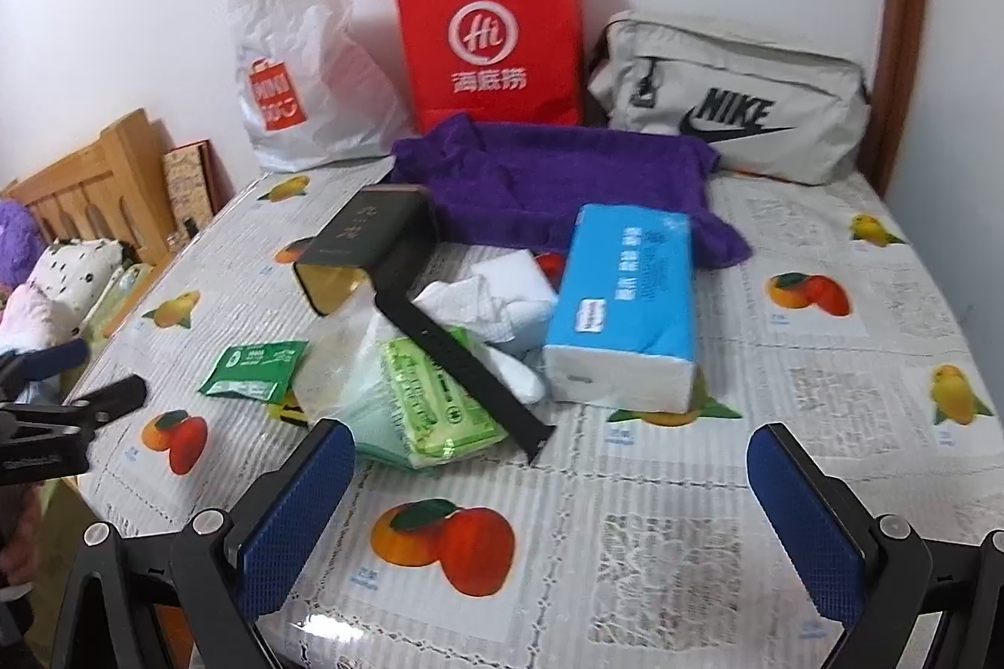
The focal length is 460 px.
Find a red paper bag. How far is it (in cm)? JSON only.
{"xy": [489, 19], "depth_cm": 49.9}
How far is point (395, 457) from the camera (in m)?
0.248
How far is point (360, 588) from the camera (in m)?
0.201
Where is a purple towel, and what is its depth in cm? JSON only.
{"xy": [514, 185], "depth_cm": 50.7}
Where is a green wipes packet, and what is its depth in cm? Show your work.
Location: (443, 423)
Edge pixels: (421, 348), (461, 457)
Size in the image = √((461 - 421)² + (457 - 348)²) = 116 px
True size ≈ 6.6 cm
Distance from the camera = focal length · true size / size in the image = 460 · 6.6 / 116 = 26.2 cm
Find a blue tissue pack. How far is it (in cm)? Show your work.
Location: (623, 327)
Edge pixels: (559, 298), (694, 316)
Size in the image = √((694 - 559)² + (316 - 298)²) = 136 px
True size ≈ 8.5 cm
Distance from the camera = focal length · true size / size in the image = 460 · 8.5 / 136 = 28.8 cm
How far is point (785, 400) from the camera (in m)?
0.284
